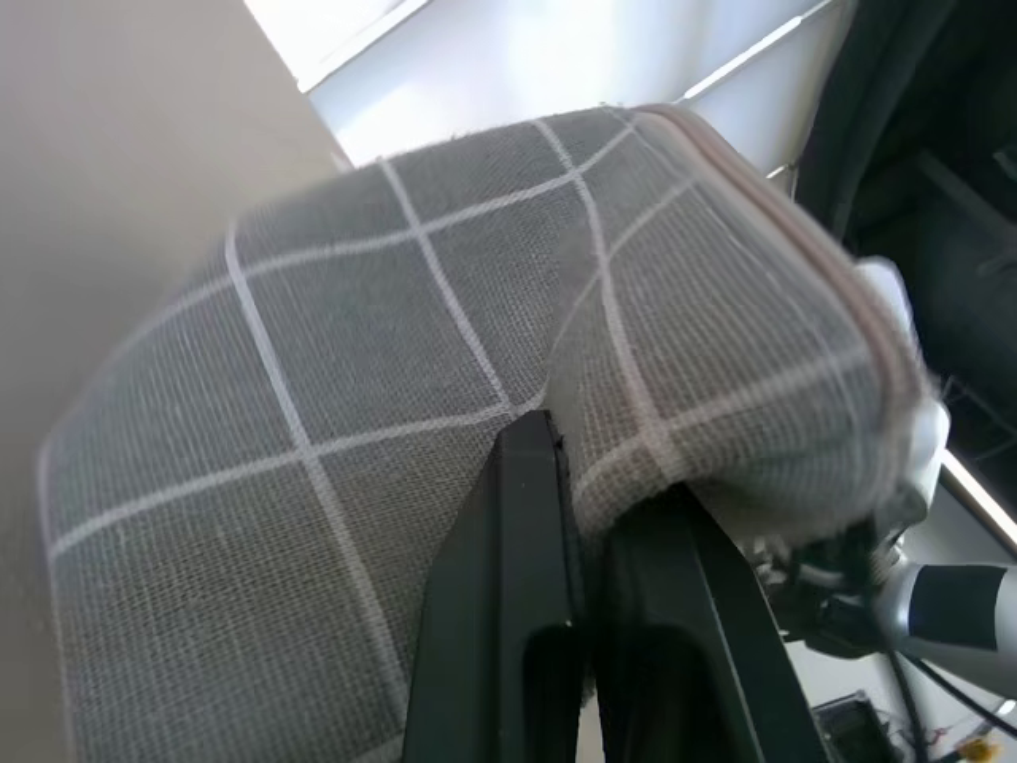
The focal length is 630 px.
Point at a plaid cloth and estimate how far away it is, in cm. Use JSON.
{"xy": [366, 414], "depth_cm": 10.3}
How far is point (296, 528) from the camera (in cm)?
8.8
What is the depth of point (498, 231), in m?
0.126
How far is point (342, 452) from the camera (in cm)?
9.7
